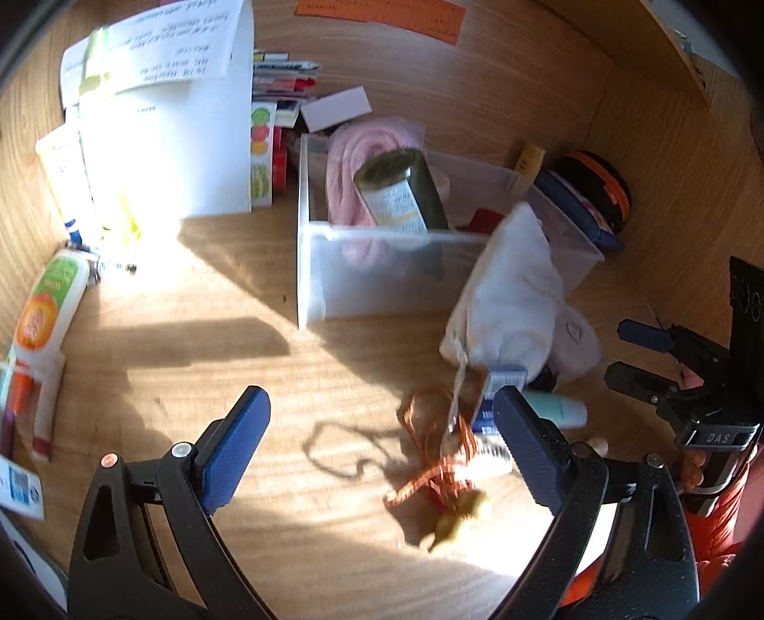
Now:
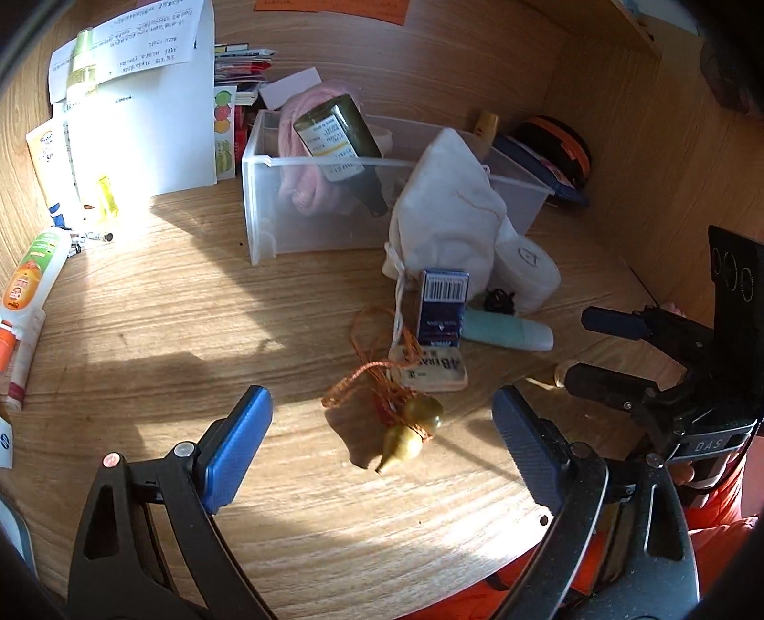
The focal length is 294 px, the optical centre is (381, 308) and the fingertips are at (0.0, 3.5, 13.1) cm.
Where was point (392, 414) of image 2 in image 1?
[446, 505]
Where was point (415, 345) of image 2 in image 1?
[470, 436]
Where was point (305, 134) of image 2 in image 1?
[369, 196]
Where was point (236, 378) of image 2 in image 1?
[292, 461]
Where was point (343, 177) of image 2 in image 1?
[407, 248]
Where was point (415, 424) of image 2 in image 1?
[466, 513]
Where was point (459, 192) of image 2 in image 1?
[526, 278]
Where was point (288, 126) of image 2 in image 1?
[338, 165]
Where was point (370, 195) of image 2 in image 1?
[432, 266]
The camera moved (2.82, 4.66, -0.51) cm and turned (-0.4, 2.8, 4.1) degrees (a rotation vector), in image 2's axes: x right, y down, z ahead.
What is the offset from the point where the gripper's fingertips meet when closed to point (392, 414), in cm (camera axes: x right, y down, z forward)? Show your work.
Same point in image 1: (446, 505)
Lens distortion: too large to triangulate
Depth by eye ~ 12.9 cm
Right of the camera ~ 0.5 cm
Down from the camera ~ 4.9 cm
Offset = (right, down, depth) - fingertips = (0.5, 4.9, 12.9) - (0.0, 3.5, 13.1) = (0.5, 1.4, -0.2) cm
Between the fingers? maybe
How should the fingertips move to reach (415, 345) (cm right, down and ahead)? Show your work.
Same point in image 1: (470, 436)
Lens distortion: too large to triangulate
Depth by eye ~ 15.5 cm
Right of the camera = (x - centre x) * depth / focal length = (415 - 381) * 15.5 / 294 = 1.8 cm
Down from the camera = (y - centre y) * depth / focal length = (345 - 308) * 15.5 / 294 = 2.0 cm
Offset = (right, down, depth) - fingertips = (1.8, 2.0, 15.5) - (0.0, 3.5, 13.1) = (1.8, -1.5, 2.4) cm
Between the fingers? no
